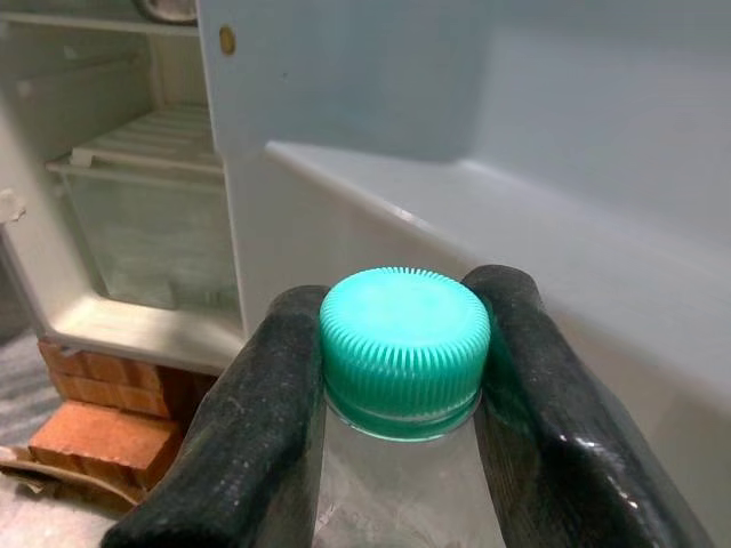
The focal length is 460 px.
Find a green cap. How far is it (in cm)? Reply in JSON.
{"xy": [404, 330], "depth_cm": 7.3}
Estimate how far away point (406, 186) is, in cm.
23.6
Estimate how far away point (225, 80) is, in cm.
28.0
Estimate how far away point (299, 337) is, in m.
0.072
